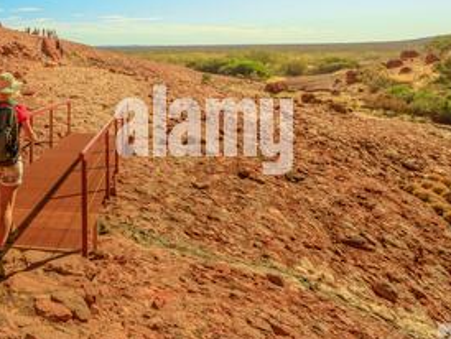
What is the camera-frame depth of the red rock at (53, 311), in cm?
460.5
